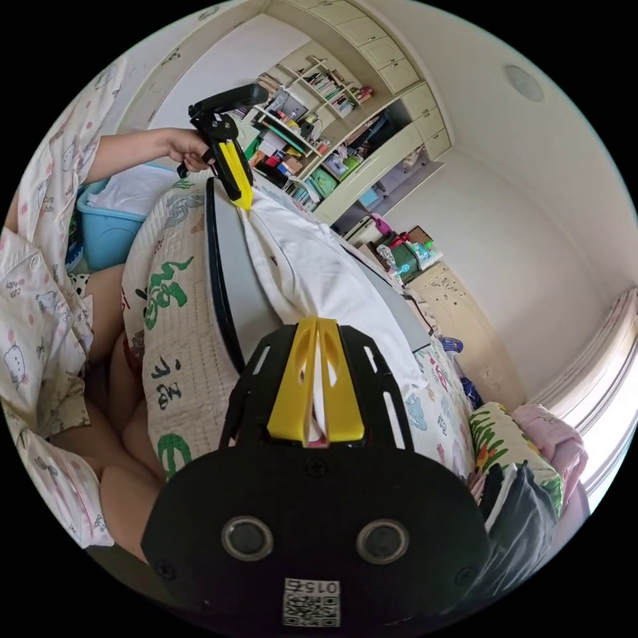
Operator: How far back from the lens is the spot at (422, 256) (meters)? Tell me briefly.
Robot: The spot at (422, 256) lies at roughly 3.85 m from the camera.
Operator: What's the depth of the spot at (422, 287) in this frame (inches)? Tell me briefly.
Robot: From the viewpoint of this photo, the spot at (422, 287) is 161 in away.
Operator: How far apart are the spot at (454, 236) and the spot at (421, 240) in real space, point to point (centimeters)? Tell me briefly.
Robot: Straight-line distance, the spot at (454, 236) to the spot at (421, 240): 88 cm.
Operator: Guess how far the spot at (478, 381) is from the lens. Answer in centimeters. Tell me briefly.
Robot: The range from the camera to the spot at (478, 381) is 304 cm.
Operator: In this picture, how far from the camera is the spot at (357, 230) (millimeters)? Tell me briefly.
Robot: The camera sees the spot at (357, 230) at a depth of 4590 mm.
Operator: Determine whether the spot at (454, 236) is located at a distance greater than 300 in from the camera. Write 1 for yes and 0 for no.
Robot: 0
